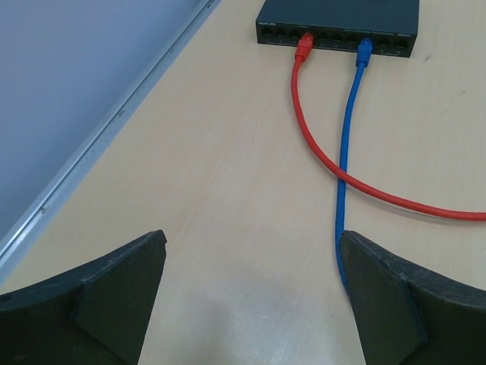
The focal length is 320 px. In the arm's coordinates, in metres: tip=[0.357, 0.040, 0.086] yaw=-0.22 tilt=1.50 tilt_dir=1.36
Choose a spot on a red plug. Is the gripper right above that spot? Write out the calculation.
Red plug: at (305, 44)
Going straight down, the gripper lands at: (264, 287)
Error right in the image ≈ 0.044 m
Error up in the image ≈ 0.231 m
Image right, in the arm's axes = (cos(yaw), sin(yaw)) = (cos(-0.22), sin(-0.22)) = (0.976, -0.218)
Image up, in the arm's axes = (-sin(yaw), cos(yaw)) = (0.218, 0.976)
Move = error right × image right + error up × image up = 0.044 × (0.976, -0.218) + 0.231 × (0.218, 0.976) = (0.093, 0.216) m
Target = tip + move = (0.357, 0.040) + (0.093, 0.216) = (0.450, 0.256) m
Length of the move = √(0.093² + 0.216²) = 0.235 m
Lined up (within 0.02 m)? 0.235 ≥ 0.02, so no
